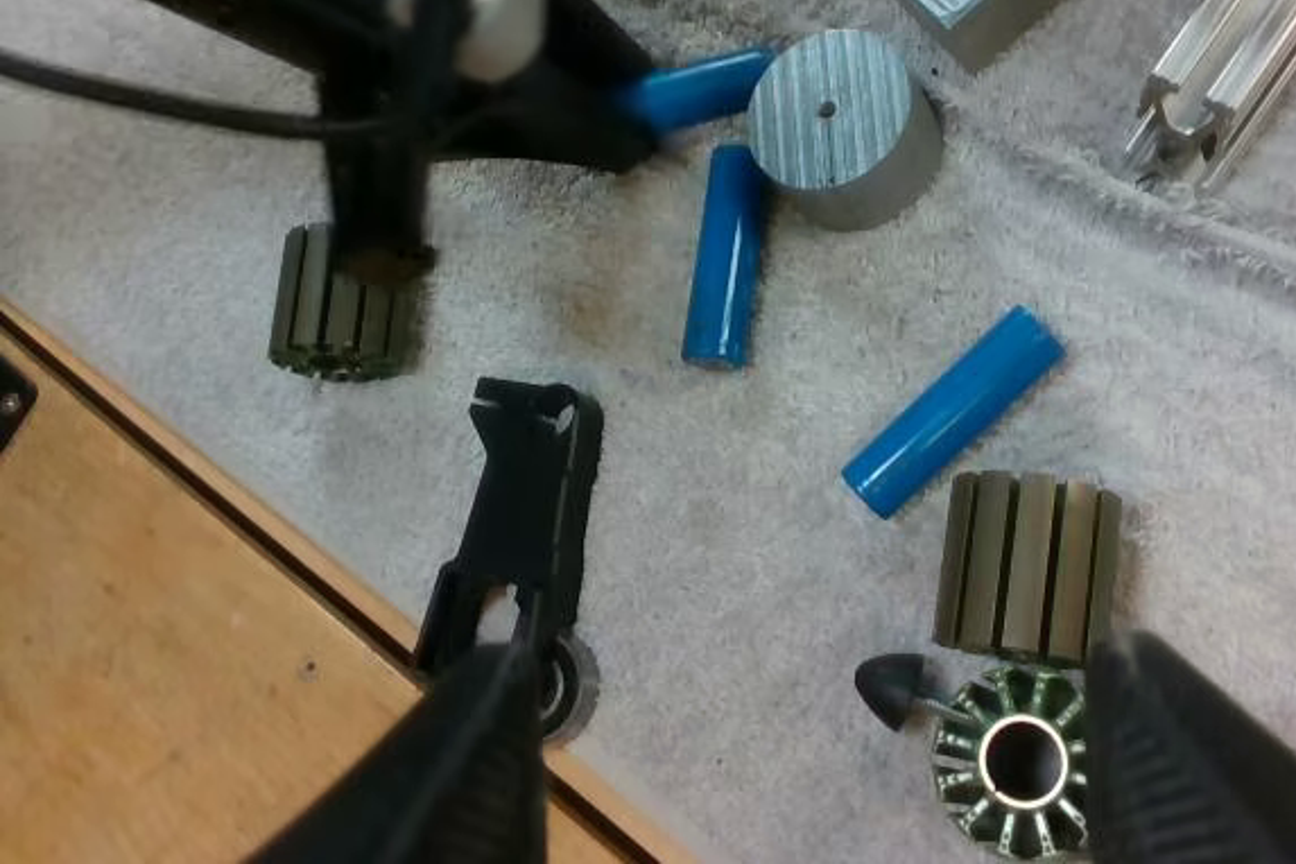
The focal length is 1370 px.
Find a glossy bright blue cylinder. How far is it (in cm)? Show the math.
Pixel: (711, 89)
Opposite edges: (627, 111), (761, 76)
Apparent size = √((761 − 627)² + (111 − 76)²) = 138 px
Physical size ≈ 4.1 cm
Distance from the camera = focal length × physical size / apparent size = 1370 × 4.1 / 138 = 40.7 cm
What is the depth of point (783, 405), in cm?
38.8
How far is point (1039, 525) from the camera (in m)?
0.317
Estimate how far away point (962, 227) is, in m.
0.383
